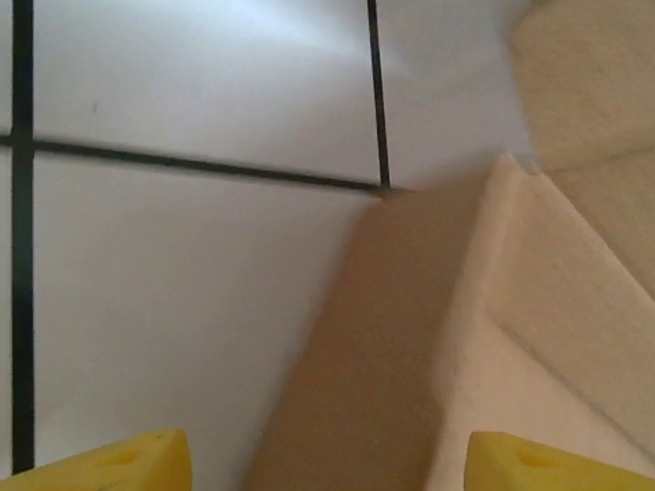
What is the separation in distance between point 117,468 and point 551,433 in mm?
111

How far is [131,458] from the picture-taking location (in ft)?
0.26

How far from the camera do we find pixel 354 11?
171 mm

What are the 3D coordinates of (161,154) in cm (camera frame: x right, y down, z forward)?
(-3.8, -2.1, 12.5)

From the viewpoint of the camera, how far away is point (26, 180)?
0.11m

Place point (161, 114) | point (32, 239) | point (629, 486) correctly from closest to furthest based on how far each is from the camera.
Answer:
point (629, 486) → point (32, 239) → point (161, 114)

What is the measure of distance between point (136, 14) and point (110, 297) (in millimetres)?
66

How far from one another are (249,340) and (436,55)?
0.12 meters

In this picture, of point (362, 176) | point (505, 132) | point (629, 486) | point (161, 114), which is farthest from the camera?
point (505, 132)

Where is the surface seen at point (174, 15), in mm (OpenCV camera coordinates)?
(-37, -56, 132)

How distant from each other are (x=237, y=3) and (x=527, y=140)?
5.26 inches

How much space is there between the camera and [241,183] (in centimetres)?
13.7

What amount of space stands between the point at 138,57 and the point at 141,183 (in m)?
0.03

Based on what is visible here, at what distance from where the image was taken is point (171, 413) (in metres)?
0.12

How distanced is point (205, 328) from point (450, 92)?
12.5 centimetres

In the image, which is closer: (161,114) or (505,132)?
(161,114)

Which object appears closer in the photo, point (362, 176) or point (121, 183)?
point (121, 183)

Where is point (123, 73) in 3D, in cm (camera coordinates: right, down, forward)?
(-4.6, -3.9, 12.2)

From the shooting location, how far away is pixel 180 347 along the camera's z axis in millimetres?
121

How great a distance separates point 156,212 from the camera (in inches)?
4.82

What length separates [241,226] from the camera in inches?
5.34

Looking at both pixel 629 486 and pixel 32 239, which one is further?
pixel 32 239

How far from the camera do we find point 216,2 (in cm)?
14.0
